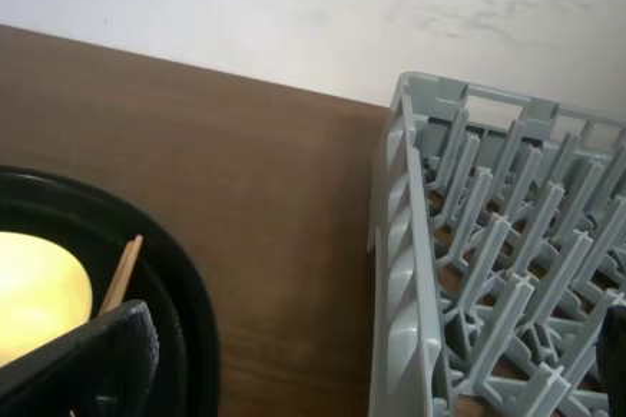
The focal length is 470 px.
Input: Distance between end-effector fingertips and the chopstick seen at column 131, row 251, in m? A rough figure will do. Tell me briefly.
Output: approx 0.26 m
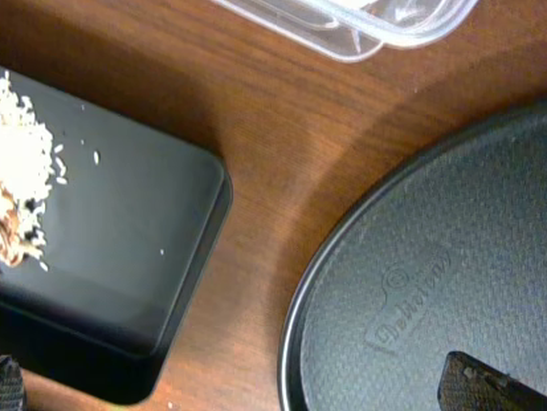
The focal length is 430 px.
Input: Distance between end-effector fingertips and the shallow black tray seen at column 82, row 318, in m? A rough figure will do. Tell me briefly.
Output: approx 0.25 m
